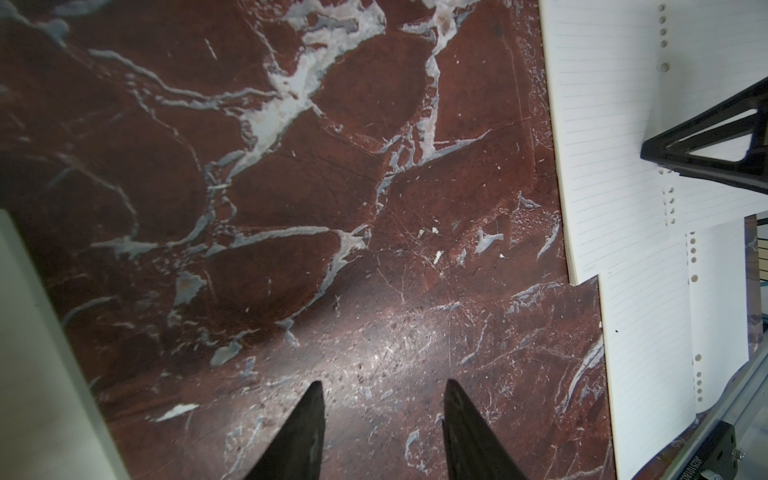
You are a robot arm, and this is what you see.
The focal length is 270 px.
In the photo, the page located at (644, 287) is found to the right of the gripper.
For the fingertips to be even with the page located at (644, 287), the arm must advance 14.2 centimetres.
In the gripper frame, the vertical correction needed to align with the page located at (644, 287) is 6.3 centimetres down.
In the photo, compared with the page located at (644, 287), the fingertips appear lower.
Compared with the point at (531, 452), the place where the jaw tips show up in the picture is higher.
